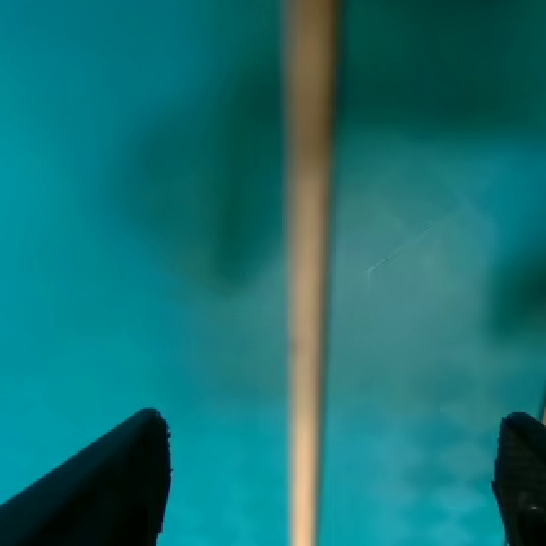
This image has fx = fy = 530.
**What vertical offset, in the gripper frame, lies between the teal tray seen at x=12, y=204 and the gripper's approach axis, in millimeters?**
35 up

**The teal tray seen at x=12, y=204, left or right of the fingertips, and how much, in millimeters?**
65 left

**depth from camera for the teal tray seen at x=12, y=204
Use millimeters. Number only.**
107

